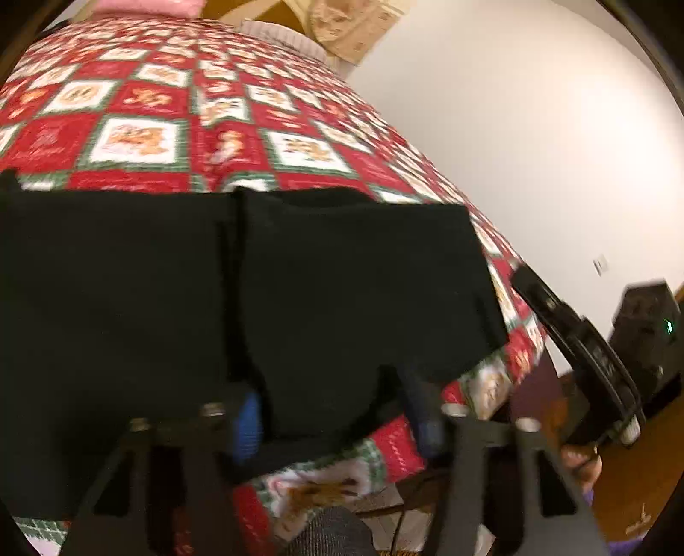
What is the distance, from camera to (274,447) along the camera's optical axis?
9.3cm

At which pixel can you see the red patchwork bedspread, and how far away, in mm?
(141, 141), 137 mm

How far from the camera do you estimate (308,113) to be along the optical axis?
0.347 meters

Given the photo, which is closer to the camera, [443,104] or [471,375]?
[471,375]

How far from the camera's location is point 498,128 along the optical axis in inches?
41.15

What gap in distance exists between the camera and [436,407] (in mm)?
79

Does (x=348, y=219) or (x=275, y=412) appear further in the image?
(x=348, y=219)

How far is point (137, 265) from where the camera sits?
0.083 metres

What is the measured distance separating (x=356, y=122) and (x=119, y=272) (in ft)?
1.940

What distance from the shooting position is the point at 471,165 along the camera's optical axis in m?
1.223

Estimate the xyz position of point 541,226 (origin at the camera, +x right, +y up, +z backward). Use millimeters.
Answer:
(1064, 338, -1000)

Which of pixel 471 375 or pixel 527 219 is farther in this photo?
pixel 527 219

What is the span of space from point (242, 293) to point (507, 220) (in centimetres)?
146.2

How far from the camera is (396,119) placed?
150.4 cm

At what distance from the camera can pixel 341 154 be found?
0.266 meters

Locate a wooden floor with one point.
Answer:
(632, 483)

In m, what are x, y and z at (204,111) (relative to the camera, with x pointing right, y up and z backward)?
(-0.135, 0.188, -0.200)

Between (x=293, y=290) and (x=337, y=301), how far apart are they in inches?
0.87

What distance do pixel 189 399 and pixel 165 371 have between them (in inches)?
0.53
